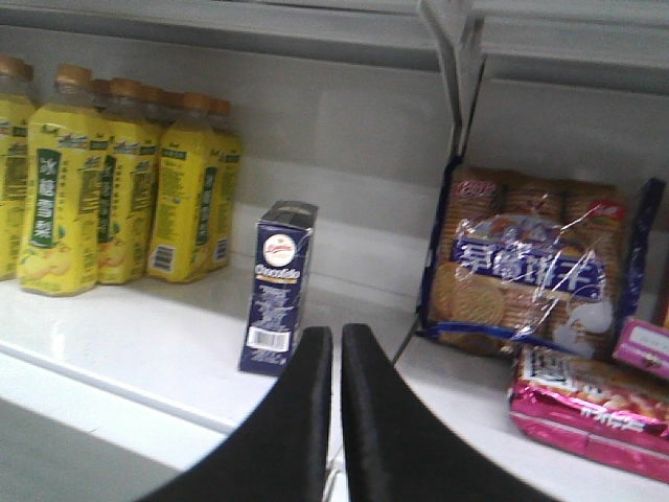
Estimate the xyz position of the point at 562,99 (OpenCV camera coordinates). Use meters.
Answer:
(0.241, -0.143, 0.549)

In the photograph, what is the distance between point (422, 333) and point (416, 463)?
0.495 metres

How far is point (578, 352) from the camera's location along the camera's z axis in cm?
47.8

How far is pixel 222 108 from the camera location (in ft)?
2.106

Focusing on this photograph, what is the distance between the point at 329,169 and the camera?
0.651 meters

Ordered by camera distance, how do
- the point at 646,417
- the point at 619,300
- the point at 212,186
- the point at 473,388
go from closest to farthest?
the point at 646,417 → the point at 473,388 → the point at 619,300 → the point at 212,186

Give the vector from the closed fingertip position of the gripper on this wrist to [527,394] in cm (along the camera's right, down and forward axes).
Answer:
(12.9, 7.7, 22.9)

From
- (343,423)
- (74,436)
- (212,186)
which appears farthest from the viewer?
(212,186)

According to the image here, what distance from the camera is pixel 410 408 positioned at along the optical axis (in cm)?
8.1

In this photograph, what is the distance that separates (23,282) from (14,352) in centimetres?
12.7

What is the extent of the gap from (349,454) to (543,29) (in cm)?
38.6

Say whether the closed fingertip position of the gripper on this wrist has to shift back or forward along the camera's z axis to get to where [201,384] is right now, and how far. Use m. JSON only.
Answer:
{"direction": "forward", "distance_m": 0.257}

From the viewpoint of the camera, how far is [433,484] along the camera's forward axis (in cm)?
6.0

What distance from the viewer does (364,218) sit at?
2.113ft

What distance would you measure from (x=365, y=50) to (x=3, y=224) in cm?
39.2

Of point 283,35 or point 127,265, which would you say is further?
point 127,265

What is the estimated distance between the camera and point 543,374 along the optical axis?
368mm

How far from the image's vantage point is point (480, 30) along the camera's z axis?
0.410 metres

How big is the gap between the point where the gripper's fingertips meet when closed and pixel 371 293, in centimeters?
53.5

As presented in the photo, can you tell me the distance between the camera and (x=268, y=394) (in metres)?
0.084

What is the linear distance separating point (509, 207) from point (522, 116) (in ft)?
0.382

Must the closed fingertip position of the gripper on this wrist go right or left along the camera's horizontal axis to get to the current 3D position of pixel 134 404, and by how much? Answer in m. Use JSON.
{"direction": "left", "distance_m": 0.134}

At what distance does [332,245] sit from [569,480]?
1.307 feet

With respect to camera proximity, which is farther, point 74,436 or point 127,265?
point 127,265

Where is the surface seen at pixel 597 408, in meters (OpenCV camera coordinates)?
(0.169, 0.112, 0.336)

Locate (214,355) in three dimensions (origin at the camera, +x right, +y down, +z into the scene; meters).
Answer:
(-0.099, 0.099, 0.429)

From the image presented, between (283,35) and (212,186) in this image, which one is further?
(212,186)
